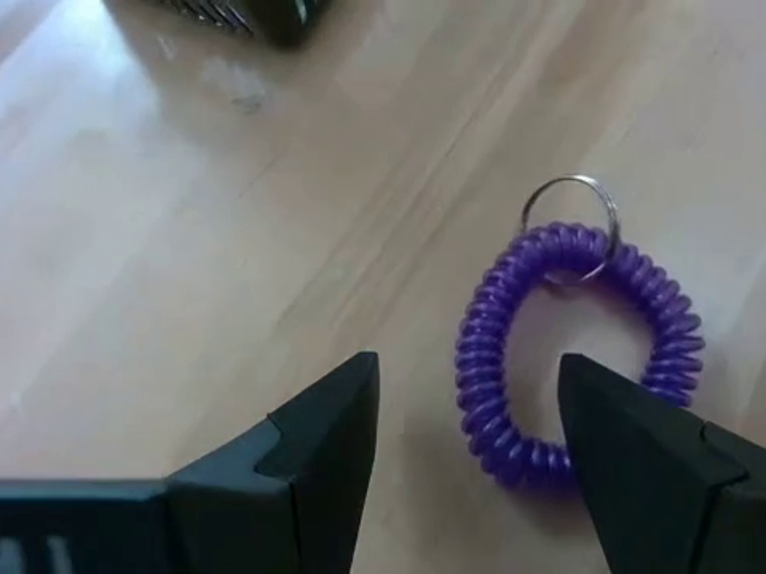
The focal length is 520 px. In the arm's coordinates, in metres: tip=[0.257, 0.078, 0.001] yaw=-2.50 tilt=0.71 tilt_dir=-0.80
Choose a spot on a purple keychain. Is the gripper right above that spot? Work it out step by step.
Purple keychain: pixel (485, 354)
Spot straight below the gripper: (481, 382)
Error right in the picture ≈ 0.002 m
Error up in the picture ≈ 0.004 m
Picture right, in the arm's axes = (cos(yaw), sin(yaw)) = (cos(-2.50), sin(-2.50)) = (-0.801, -0.598)
Picture up, in the arm's axes = (-sin(yaw), cos(yaw)) = (0.598, -0.801)
Move = error right * picture right + error up * picture up = 0.002 * (-0.801, -0.598) + 0.004 * (0.598, -0.801) = (0.001, -0.004) m
New position = tip + move = (0.257, 0.078) + (0.001, -0.004) = (0.258, 0.074) m
Length of the move = sqrt(0.001^2 + (-0.004)^2) = 0.004 m
Lined up (within 0.02 m)? 0.004 < 0.02, so yes
